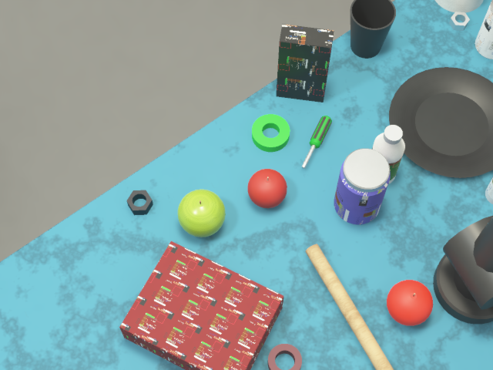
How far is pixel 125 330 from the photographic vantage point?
51.94 inches

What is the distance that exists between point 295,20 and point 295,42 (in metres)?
1.37

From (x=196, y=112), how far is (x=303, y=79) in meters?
1.12

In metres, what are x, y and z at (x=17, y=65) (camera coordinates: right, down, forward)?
(-0.730, -0.382, 2.681)

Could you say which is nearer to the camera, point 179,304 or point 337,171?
point 179,304

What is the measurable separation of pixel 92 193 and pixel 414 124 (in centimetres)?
120.9

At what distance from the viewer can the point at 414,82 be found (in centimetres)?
158.2

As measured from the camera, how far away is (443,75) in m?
1.59

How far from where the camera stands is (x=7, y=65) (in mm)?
2680

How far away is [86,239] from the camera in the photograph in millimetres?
1454

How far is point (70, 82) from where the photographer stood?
265.3 centimetres

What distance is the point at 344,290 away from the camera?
4.565 ft

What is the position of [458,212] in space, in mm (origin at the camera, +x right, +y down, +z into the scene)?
(373, 48, 1478)

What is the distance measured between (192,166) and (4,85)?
52.80 inches

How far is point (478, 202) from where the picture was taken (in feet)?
4.88

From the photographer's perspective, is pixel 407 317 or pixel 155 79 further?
pixel 155 79

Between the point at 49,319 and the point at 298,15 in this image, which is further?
the point at 298,15
